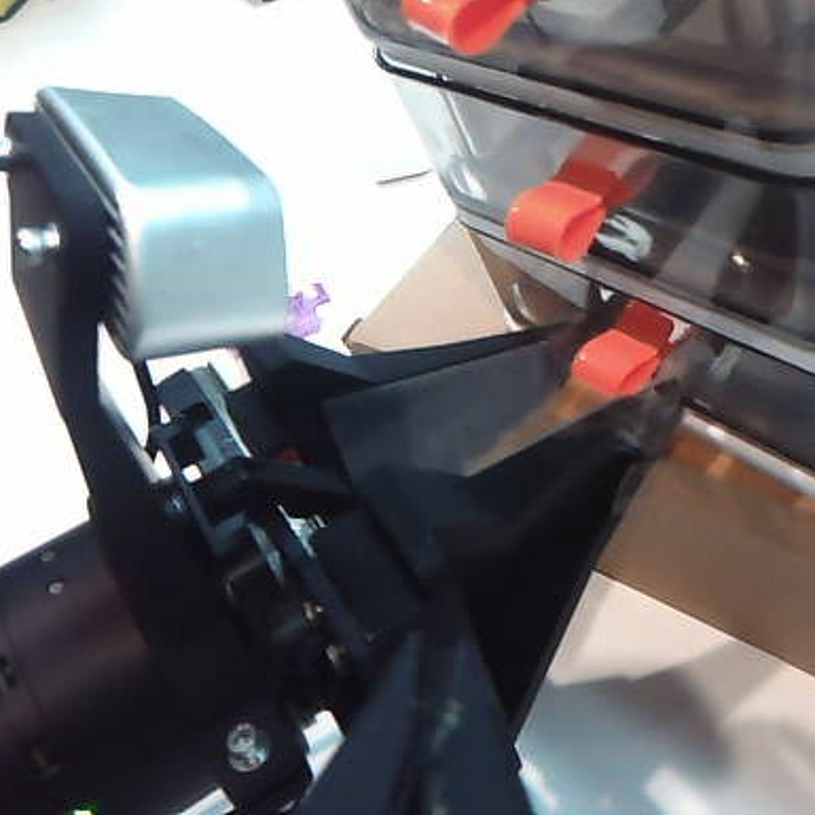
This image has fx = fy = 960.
To center the gripper on the drawer seen at (809,259), go left or right?

right

Depth to the drawer seen at (809,259), please. [mm] Number only.

169

